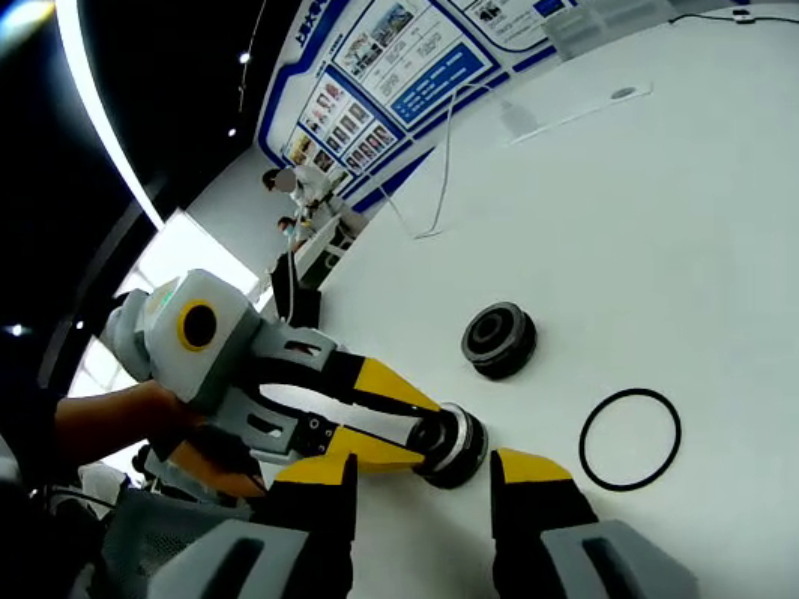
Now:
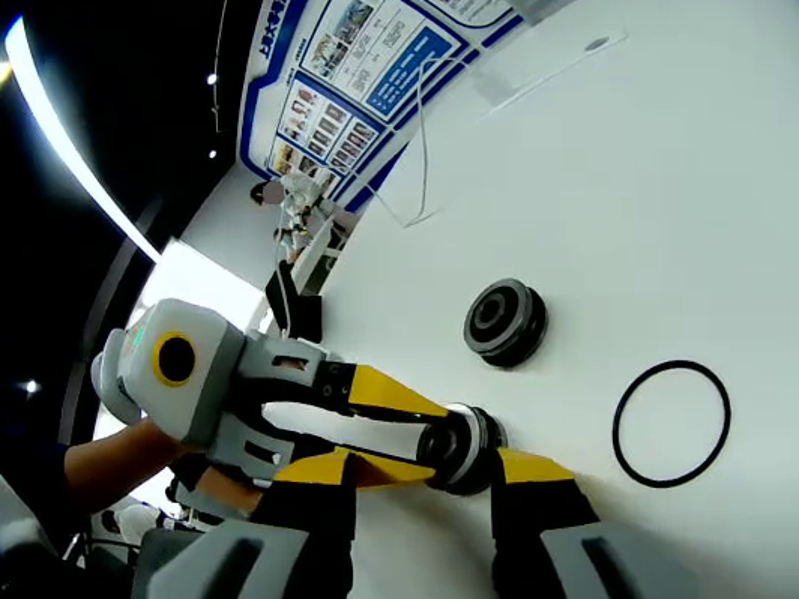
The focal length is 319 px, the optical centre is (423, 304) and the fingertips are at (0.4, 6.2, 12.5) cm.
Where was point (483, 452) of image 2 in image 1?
[467, 448]
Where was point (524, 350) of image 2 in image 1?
[513, 365]
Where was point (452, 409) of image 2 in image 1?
[444, 407]
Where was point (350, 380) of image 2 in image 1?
[358, 370]
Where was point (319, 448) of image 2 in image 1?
[321, 427]
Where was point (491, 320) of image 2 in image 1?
[487, 336]
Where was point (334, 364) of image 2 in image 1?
[344, 354]
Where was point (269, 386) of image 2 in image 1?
[278, 366]
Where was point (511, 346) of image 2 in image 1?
[501, 360]
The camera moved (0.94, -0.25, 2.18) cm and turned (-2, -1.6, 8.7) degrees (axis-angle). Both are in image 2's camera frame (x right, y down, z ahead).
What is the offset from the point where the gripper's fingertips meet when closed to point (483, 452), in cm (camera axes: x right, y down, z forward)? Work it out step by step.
Match in image 1: (467, 448)
Lens distortion: too large to triangulate
Estimated depth ≈ 11.6 cm
Right of the camera ≈ 2.4 cm
Down from the camera ≈ 5.9 cm
From the fingertips = (right, down, depth) − fingertips = (2.4, 5.9, 11.6) − (0.4, 6.2, 12.5) = (2.0, -0.3, -0.9) cm
Between the fingers? yes
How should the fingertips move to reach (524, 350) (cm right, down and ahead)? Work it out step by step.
Match in image 1: (513, 365)
Lens distortion: small
Corrected for the turn = (513, 365) rotated by (2, 1.6, -8.7) degrees = (530, 339)
Disparity in y = 339 − 350 = -11 px
Pixels from centre = 339 − 304 = 35 px
Depth = (focal length × move down − pixels from centre × move ahead) / disparity = (319 × (-0.25) − 35 × 2.18) / (-11) = (-79.75 − 76.3) / (-11) = -156.05 / (-11) = 14.2 cm
Right of the camera ≈ 4.7 cm
Down from the camera ≈ 2.1 cm
From the fingertips = (right, down, depth) − fingertips = (4.7, 2.1, 14.2) − (0.4, 6.2, 12.5) = (4.3, -4.1, 1.7) cm
Between the fingers? no
